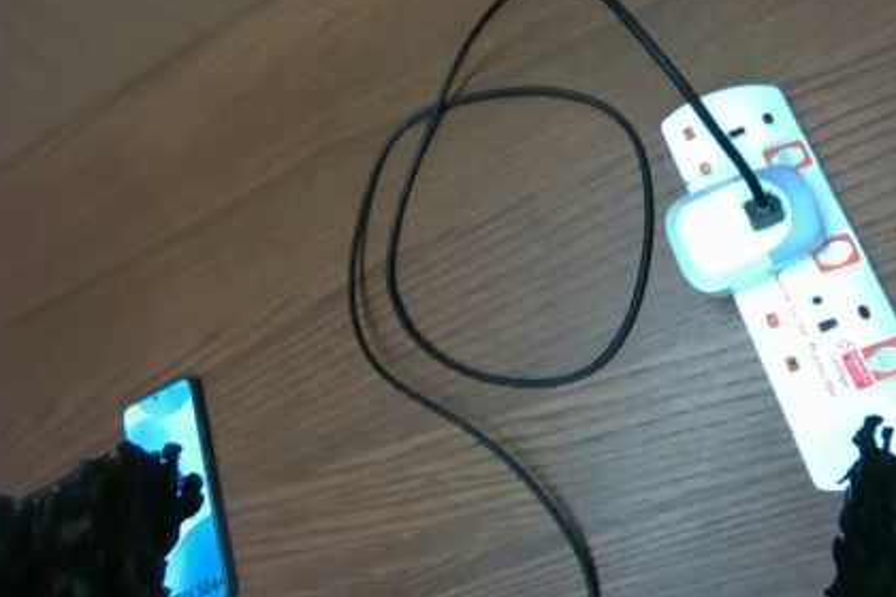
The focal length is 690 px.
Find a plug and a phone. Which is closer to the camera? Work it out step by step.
Plug: pixel (739, 241), depth ≈ 32.2 cm
Phone: pixel (165, 418), depth ≈ 50.5 cm
Comparison: 32.2 < 50.5
Closer to the camera: plug
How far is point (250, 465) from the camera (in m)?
0.477
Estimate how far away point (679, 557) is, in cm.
35.6
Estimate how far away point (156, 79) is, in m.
0.607
